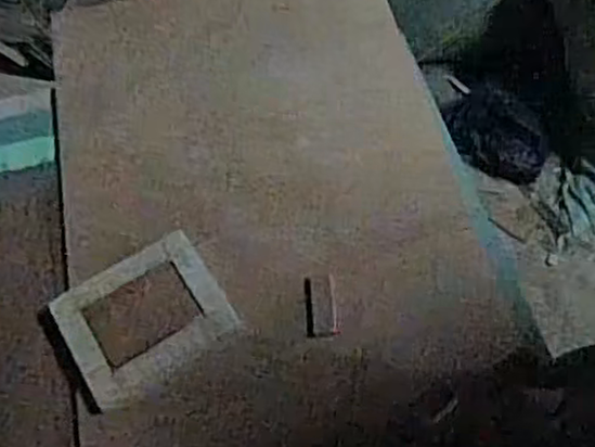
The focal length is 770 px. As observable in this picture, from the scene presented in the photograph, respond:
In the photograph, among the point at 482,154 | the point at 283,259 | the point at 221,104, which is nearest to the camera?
the point at 283,259

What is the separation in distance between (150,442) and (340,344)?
154 millimetres

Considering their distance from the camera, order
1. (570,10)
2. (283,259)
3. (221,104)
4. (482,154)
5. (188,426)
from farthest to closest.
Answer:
(482,154) > (570,10) > (221,104) > (283,259) > (188,426)

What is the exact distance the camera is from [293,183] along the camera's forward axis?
2.152ft

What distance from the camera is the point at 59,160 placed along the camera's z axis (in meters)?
0.690

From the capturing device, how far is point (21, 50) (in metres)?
1.659

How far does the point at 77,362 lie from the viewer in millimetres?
573

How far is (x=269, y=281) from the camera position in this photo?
23.89 inches

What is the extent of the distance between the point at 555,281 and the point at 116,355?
971mm

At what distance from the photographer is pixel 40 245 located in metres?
0.657

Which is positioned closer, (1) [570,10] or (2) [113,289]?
(2) [113,289]

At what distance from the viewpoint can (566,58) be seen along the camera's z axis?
124.6 cm

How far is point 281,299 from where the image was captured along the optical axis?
60.0 centimetres

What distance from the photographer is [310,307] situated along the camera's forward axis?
1.968ft

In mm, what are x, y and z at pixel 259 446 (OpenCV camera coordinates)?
(-27, 158, 547)

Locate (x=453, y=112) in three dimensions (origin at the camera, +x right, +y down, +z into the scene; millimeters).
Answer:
(296, -211, 1439)

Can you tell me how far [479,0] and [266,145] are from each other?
2.606ft

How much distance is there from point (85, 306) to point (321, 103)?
0.274m

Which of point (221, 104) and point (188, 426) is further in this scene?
point (221, 104)

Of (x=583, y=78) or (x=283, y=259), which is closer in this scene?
(x=283, y=259)

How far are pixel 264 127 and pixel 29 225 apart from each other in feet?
0.710

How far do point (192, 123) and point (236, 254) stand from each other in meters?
0.134

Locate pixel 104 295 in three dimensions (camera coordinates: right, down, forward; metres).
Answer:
(-0.147, 0.055, 0.598)
